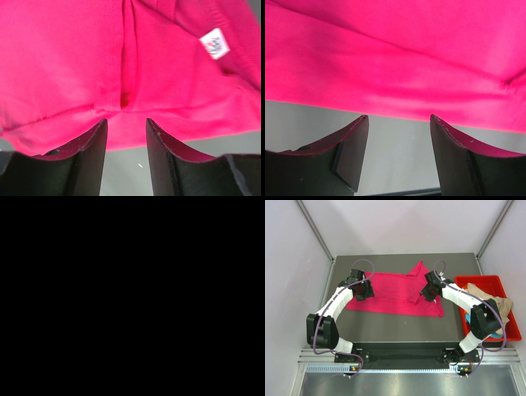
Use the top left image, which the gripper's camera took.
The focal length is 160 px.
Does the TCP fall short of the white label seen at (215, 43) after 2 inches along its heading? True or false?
True.
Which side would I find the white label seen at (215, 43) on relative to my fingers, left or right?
Right.
